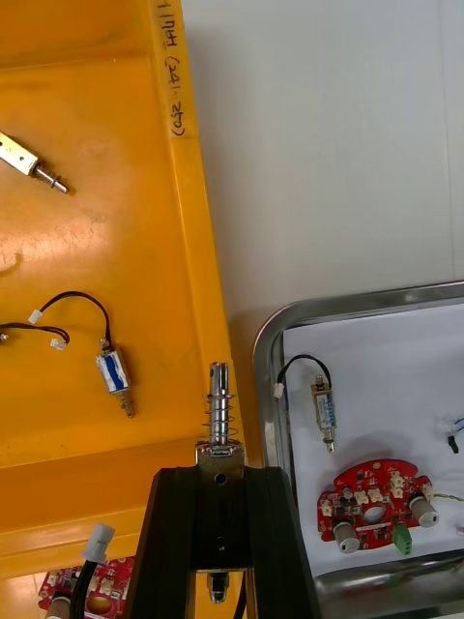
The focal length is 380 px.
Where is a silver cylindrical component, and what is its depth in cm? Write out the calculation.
Location: (345, 536)
Edge pixels: (336, 541), (355, 533)
Apparent size = √((355 − 336)² + (541 − 533)²) = 21 px
Real size ≈ 1.5 cm
Depth = focal length × real size / apparent size = 380 × 1.5 / 21 = 27.1 cm
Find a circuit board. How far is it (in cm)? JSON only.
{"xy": [372, 499], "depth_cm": 28.5}
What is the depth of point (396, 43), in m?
0.261
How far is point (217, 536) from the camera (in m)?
0.092
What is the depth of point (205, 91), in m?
0.255
